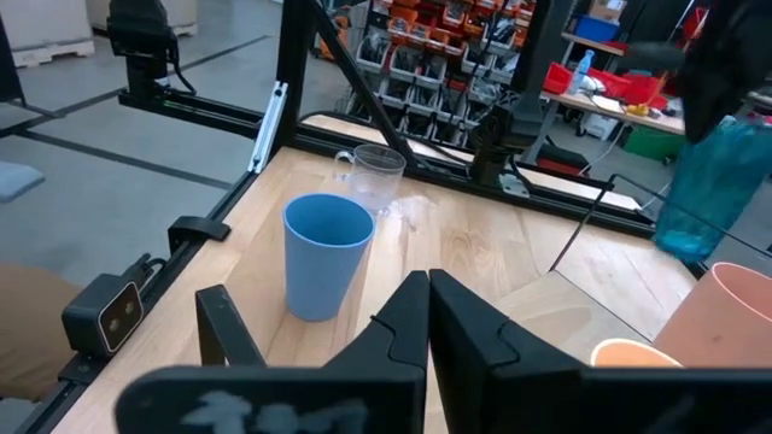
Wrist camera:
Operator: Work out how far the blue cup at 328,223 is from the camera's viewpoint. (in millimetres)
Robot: 387 mm
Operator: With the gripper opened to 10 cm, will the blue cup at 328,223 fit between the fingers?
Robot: Yes
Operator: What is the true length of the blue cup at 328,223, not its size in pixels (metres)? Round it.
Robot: 0.12 m
